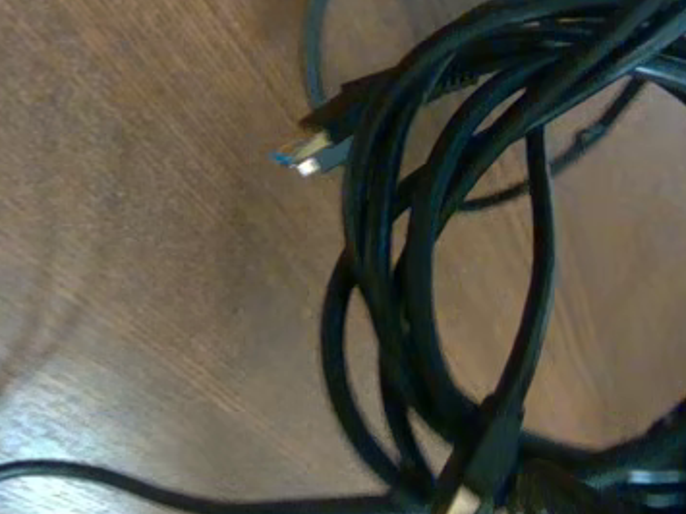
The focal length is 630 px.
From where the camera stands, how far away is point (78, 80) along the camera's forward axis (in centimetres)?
18.3

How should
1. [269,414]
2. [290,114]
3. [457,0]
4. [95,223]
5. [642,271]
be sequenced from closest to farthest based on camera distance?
[95,223]
[290,114]
[457,0]
[269,414]
[642,271]

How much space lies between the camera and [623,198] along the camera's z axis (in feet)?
1.42

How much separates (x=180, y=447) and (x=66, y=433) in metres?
0.06

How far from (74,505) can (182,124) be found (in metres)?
0.16

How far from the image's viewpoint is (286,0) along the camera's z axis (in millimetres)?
221

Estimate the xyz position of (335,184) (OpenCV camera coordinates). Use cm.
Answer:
(-0.4, -3.1, 26.9)

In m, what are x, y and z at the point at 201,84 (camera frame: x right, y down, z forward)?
(-0.049, -0.059, 0.211)

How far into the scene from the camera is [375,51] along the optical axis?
25.5 centimetres

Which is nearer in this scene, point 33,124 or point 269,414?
point 33,124

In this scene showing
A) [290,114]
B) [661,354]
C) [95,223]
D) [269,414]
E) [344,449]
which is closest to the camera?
[95,223]

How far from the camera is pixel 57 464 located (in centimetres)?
23.0

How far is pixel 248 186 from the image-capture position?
24.0cm

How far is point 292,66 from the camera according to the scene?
0.764 feet

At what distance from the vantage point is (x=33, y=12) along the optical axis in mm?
169

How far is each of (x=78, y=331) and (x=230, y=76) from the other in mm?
106

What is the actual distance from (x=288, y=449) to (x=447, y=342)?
11.2 centimetres

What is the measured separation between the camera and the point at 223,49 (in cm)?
21.2

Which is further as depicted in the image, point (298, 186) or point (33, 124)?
point (298, 186)

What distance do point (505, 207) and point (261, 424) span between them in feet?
0.57

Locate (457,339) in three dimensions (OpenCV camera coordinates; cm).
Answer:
(6.3, 4.7, 37.3)

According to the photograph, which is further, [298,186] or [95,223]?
[298,186]

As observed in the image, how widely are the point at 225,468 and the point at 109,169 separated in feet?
0.53
